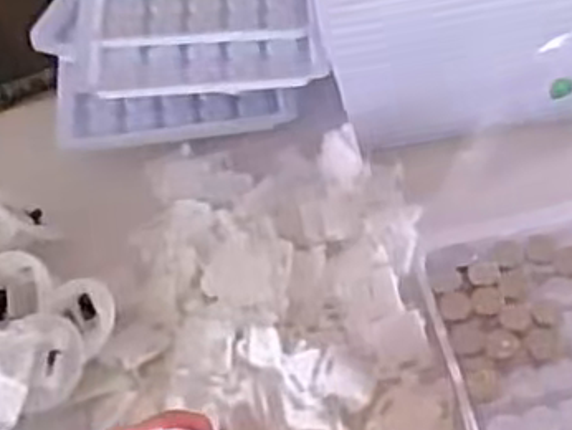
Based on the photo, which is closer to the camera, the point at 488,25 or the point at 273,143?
the point at 488,25

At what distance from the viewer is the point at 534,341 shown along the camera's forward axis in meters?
0.34

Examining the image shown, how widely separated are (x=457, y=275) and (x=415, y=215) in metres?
0.03

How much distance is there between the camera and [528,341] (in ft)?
1.12

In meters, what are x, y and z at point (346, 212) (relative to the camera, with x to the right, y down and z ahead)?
(0.023, -0.001, 0.385)

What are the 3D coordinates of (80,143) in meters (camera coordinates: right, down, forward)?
(-0.082, -0.029, 0.414)

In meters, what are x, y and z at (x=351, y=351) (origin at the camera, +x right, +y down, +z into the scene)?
(0.023, 0.047, 0.353)

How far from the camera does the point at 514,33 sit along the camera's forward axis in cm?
35.6

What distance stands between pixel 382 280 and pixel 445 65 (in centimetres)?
8.1

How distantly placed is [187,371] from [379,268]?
0.08 m

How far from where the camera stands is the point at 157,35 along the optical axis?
40.3cm

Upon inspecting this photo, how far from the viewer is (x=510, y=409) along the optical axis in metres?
0.33

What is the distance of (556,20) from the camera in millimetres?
354

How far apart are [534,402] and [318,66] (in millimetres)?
148

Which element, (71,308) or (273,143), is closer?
(71,308)

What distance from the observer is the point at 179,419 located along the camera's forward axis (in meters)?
0.27

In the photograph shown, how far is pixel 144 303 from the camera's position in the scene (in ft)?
1.22

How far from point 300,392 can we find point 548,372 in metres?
0.08

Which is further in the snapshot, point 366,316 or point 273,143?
point 273,143

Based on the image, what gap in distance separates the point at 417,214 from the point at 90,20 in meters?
0.15

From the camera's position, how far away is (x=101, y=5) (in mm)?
410
